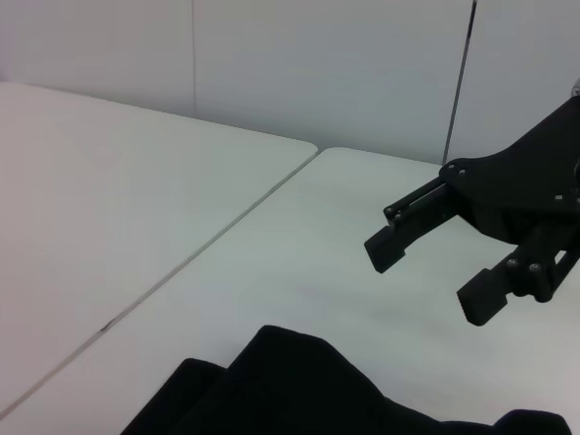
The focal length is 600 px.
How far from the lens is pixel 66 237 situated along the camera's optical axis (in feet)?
1.826

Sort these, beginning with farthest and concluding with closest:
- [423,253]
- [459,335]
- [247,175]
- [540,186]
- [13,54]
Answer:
[13,54]
[247,175]
[423,253]
[459,335]
[540,186]

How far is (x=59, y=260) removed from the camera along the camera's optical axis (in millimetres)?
520

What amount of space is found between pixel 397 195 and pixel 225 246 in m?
0.231

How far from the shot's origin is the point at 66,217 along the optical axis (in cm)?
58.9

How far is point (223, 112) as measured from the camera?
2.939 feet

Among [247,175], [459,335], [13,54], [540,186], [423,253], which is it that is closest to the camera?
[540,186]

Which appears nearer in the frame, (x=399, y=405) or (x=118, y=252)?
(x=399, y=405)

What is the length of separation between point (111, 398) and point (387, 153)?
1.820ft

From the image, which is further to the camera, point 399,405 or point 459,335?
point 459,335

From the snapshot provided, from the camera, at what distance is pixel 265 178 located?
712 mm

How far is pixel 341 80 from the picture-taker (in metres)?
0.812

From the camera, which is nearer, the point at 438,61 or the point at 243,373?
the point at 243,373

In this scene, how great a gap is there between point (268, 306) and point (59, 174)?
0.332m

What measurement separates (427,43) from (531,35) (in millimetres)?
119

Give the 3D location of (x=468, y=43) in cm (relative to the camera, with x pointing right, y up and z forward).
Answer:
(21.6, 21.1, 73.9)

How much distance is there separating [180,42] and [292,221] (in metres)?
0.392

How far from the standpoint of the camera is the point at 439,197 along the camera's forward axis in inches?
14.74

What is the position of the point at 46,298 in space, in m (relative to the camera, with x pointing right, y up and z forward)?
(-0.189, -0.063, 0.470)

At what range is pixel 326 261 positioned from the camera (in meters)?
0.551

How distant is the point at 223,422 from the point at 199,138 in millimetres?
521

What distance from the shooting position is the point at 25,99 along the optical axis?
911 mm

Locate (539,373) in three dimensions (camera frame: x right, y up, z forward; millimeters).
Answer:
(177, -111, 429)
